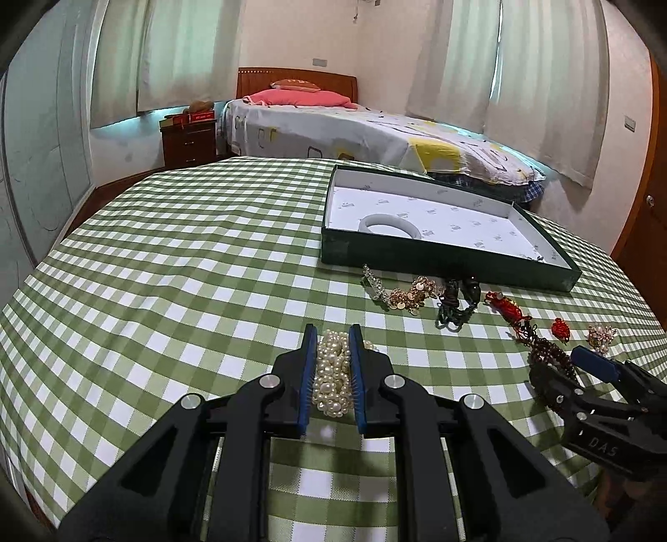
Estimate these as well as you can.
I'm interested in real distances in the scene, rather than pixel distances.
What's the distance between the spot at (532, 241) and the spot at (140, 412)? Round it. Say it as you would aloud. Fifty centimetres
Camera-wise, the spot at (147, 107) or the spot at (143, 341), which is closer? The spot at (143, 341)
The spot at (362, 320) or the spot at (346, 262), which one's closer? The spot at (362, 320)
